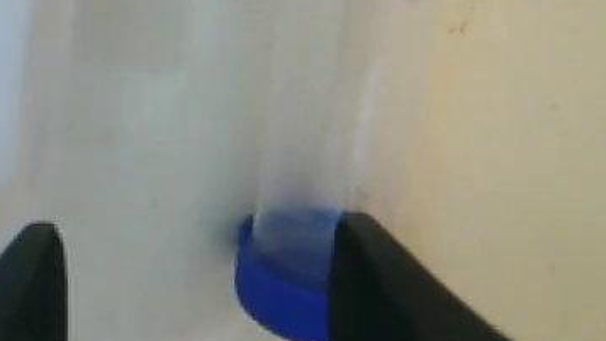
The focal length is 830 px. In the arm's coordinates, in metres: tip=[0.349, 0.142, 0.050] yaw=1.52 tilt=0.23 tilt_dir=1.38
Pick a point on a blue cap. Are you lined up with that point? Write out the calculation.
Blue cap: pixel (284, 279)
Where the gripper would land: (142, 135)
Error right in the image ≈ 0.024 m
Error up in the image ≈ -0.023 m
Image right, in the arm's axes = (cos(yaw), sin(yaw)) = (cos(1.52), sin(1.52)) = (0.051, 0.999)
Image up, in the arm's axes = (-sin(yaw), cos(yaw)) = (-0.999, 0.051)
Move = error right * image right + error up * image up = 0.024 * (0.051, 0.999) + (-0.023) * (-0.999, 0.051) = (0.024, 0.023) m
Goal = tip + move = (0.349, 0.142) + (0.024, 0.023) = (0.373, 0.165) m
Length of the move = sqrt(0.024^2 + 0.023^2) = 0.033 m
Lined up (within 0.02 m)? 0.033 >= 0.02, so no
